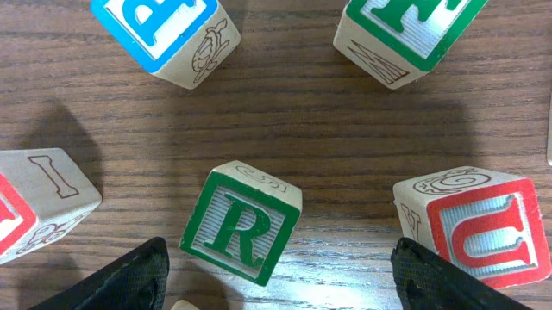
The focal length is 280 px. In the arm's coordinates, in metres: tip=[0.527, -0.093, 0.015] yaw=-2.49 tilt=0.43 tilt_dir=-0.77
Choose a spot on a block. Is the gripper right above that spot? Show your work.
Block: at (244, 219)
Spot straight below the gripper: (275, 254)
Offset right in the image ≈ -0.008 m
Offset up in the image ≈ 0.015 m
Image right, in the arm's axes = (cos(yaw), sin(yaw)) = (cos(-2.49), sin(-2.49)) = (-0.795, -0.606)
Image up, in the arm's axes = (-sin(yaw), cos(yaw)) = (0.606, -0.795)
Move = offset right × image right + offset up × image up = -0.008 × (-0.795, -0.606) + 0.015 × (0.606, -0.795) = (0.015, -0.007) m
New position = tip + move = (0.527, -0.093) + (0.015, -0.007) = (0.542, -0.100) m
Distance to move = √(0.015² + (-0.007)²) = 0.017 m
Lined up (within 0.02 m)? 0.017 < 0.02, so yes
